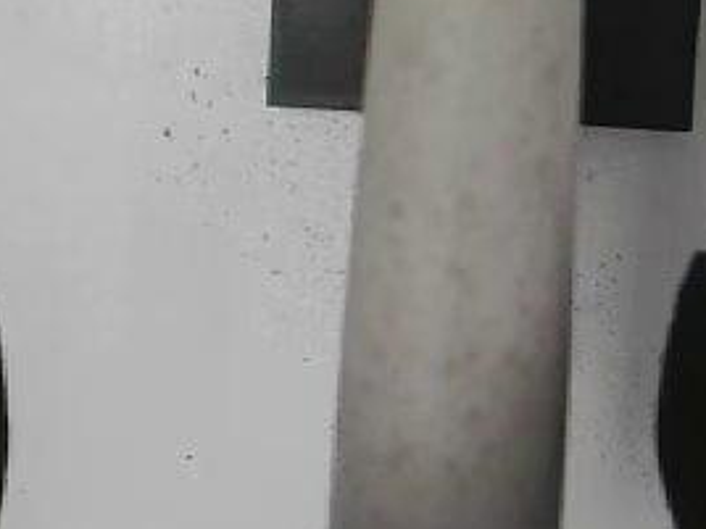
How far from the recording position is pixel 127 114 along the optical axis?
248 millimetres

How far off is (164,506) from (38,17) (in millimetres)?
100

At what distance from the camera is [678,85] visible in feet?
0.763

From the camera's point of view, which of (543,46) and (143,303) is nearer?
(543,46)

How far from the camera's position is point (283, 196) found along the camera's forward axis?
0.249 meters

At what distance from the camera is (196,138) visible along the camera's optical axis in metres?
0.248

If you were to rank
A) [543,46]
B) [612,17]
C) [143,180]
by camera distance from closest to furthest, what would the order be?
[543,46]
[612,17]
[143,180]

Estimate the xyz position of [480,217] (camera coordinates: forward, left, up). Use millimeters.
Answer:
(98, -10, 4)

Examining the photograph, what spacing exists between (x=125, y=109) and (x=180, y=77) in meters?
0.013

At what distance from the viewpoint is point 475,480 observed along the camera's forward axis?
0.101 metres

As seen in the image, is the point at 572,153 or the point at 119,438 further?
the point at 119,438

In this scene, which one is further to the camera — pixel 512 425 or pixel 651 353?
pixel 651 353

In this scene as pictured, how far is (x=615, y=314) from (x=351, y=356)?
15.2 cm

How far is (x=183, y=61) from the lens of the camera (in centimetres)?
24.4

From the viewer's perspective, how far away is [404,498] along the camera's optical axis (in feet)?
0.333

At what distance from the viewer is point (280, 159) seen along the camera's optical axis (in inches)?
9.73

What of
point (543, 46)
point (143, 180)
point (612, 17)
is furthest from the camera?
point (143, 180)

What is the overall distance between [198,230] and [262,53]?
3.7 cm

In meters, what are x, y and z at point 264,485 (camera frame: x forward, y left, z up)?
(0.263, 0.017, -0.043)

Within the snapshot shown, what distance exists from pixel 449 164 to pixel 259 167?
15.2 cm

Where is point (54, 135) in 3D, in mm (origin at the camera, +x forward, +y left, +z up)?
(250, 58, 25)

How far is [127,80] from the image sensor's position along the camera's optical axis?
0.246 metres

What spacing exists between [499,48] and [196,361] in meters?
0.170
